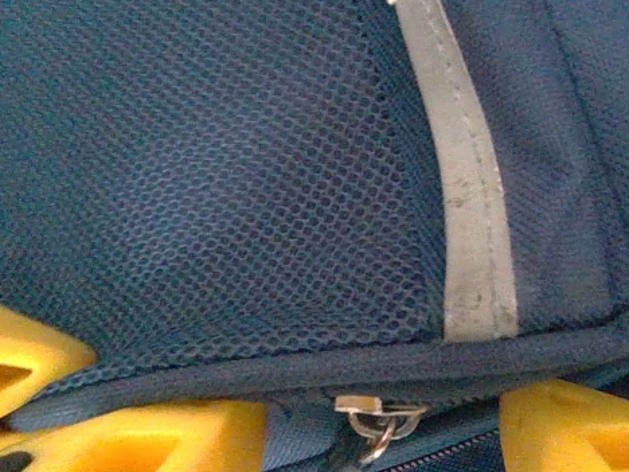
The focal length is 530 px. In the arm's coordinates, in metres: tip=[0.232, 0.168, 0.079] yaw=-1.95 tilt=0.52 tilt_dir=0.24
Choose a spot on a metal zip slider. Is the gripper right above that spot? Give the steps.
Metal zip slider: pixel (376, 424)
Spot straight below the gripper: (385, 397)
Offset right in the picture: about 0.000 m
Offset up in the picture: about -0.001 m
Picture right, in the arm's axes = (cos(yaw), sin(yaw)) = (cos(-1.95), sin(-1.95)) = (-0.370, -0.929)
Picture up, in the arm's axes = (-sin(yaw), cos(yaw)) = (0.929, -0.370)
Move = offset right * picture right + offset up * picture up = 0.000 * (-0.370, -0.929) + (-0.001) * (0.929, -0.370) = (-0.001, 0.000) m
Target = tip + move = (0.232, 0.168) + (-0.001, 0.000) = (0.231, 0.168) m
Length of the move = sqrt((-0.001)^2 + 0.000^2) = 0.001 m
Lined up (within 0.02 m)? 0.001 < 0.02, so yes
